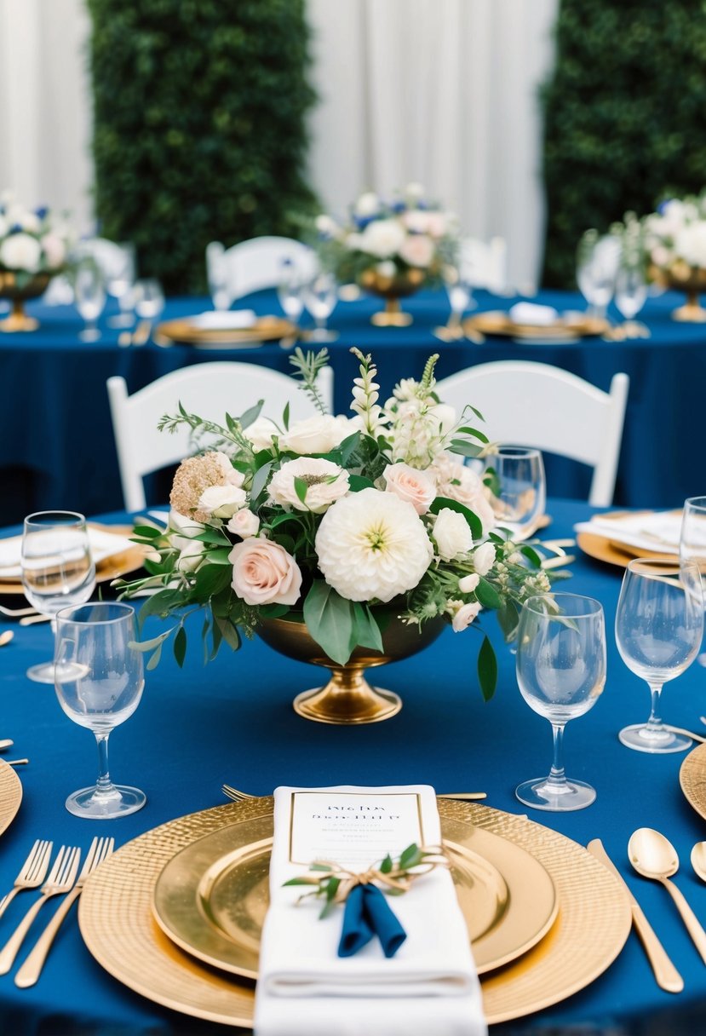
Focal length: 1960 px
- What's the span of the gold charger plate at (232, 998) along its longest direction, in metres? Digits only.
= 0.35
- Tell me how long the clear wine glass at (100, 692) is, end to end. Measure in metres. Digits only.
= 0.15
